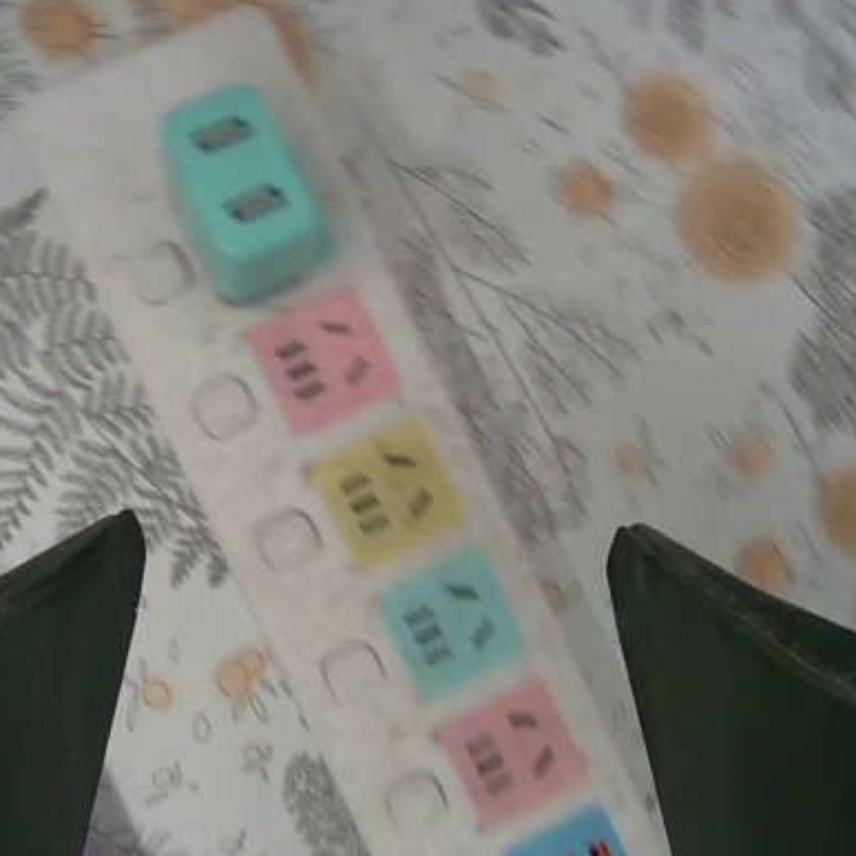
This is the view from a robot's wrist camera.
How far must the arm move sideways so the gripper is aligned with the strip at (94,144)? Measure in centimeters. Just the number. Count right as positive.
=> -8.0
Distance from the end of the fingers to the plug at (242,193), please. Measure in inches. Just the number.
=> 3.7
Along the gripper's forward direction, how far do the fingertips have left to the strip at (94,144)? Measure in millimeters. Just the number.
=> 134
